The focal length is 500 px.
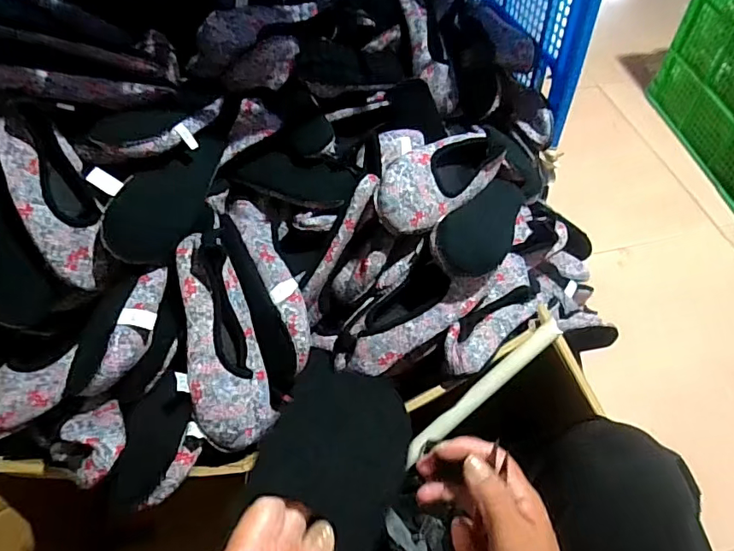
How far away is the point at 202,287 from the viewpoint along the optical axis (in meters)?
0.604

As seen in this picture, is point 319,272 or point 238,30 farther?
point 238,30

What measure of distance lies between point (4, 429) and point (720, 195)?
1561 millimetres

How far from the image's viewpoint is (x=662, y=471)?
1.308ft

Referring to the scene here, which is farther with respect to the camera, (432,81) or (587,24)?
(432,81)

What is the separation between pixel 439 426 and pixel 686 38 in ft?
4.704

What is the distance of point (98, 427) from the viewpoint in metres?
0.539

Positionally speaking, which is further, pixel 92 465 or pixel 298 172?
pixel 298 172

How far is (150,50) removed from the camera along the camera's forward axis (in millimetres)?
854

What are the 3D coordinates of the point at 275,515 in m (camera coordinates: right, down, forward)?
(-0.053, 0.142, 0.300)

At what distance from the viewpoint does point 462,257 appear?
611 millimetres

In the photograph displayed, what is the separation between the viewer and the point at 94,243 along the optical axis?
25.27 inches

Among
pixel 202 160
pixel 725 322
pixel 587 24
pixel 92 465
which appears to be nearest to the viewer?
pixel 92 465

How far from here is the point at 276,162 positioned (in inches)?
30.34

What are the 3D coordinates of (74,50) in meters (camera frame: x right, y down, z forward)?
(-0.399, -0.308, 0.714)

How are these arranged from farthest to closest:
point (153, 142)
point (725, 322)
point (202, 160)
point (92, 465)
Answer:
point (725, 322) → point (202, 160) → point (153, 142) → point (92, 465)

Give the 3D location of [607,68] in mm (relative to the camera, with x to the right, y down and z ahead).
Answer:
(854, -733, 1712)

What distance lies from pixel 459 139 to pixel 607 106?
116.9 cm

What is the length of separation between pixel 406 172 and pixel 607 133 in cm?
125.7

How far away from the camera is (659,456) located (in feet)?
1.317

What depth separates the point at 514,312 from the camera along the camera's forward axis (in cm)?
66.9

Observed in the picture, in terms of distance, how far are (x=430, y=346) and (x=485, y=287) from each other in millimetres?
108

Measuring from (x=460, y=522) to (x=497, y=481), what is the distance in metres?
0.072
